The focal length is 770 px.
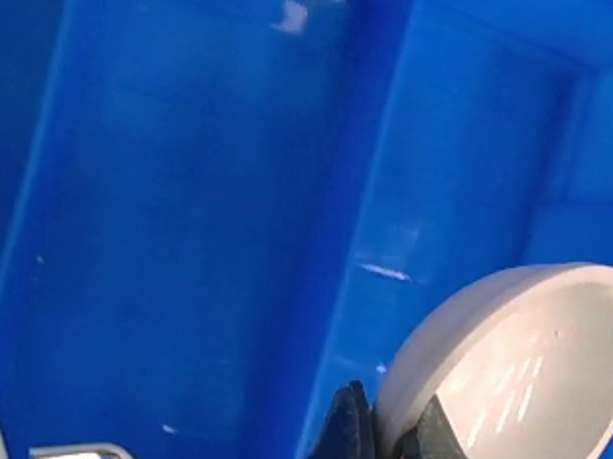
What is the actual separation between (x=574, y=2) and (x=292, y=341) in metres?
0.134

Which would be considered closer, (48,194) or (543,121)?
(48,194)

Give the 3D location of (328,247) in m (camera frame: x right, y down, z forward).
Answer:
(0.007, 0.006, 0.236)

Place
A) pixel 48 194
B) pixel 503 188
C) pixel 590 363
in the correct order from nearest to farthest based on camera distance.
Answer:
pixel 590 363 < pixel 48 194 < pixel 503 188

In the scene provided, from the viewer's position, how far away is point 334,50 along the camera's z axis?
0.264 meters

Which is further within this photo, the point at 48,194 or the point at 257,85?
the point at 257,85

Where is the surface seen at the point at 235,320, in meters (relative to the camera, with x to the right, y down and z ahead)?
(-0.023, 0.030, 0.258)

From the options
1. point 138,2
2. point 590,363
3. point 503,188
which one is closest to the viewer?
point 590,363

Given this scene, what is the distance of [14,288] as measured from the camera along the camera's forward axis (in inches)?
8.42

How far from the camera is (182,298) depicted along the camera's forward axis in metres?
0.255

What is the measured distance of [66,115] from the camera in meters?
0.230

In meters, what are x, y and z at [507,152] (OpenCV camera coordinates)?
(0.073, -0.028, 0.277)

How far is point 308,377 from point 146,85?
0.345ft

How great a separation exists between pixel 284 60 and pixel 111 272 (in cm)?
8.8

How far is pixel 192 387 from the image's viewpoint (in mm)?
255

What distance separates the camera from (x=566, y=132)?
0.899ft

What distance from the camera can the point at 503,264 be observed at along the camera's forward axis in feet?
0.910

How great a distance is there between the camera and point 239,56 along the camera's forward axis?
0.258 metres

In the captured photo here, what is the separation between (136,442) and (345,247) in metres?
0.100

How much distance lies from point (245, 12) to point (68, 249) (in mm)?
93

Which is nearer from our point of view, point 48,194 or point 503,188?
point 48,194

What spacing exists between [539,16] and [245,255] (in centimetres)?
12.0

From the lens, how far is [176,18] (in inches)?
10.02
